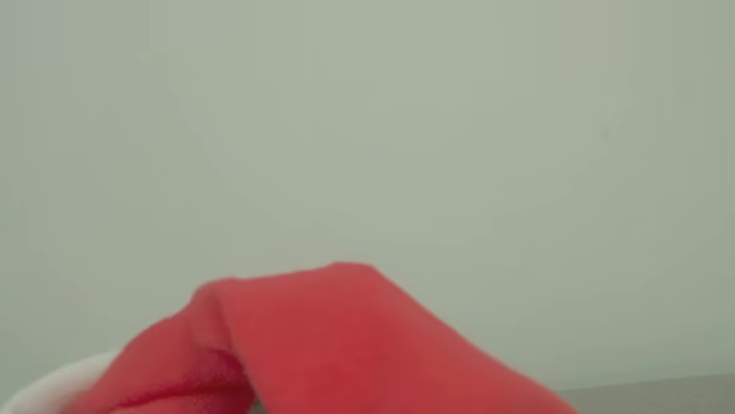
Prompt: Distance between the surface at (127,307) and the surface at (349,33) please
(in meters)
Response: About 0.443 meters, straight-line.

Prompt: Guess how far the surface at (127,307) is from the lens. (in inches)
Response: About 30.9 inches from the camera.

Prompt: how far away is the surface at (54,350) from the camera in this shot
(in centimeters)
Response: Roughly 78.1 centimeters from the viewpoint.

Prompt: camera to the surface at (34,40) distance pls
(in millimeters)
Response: That's 716 millimeters.

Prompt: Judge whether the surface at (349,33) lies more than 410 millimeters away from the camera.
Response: Yes.

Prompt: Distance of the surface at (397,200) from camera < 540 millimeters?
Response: No.

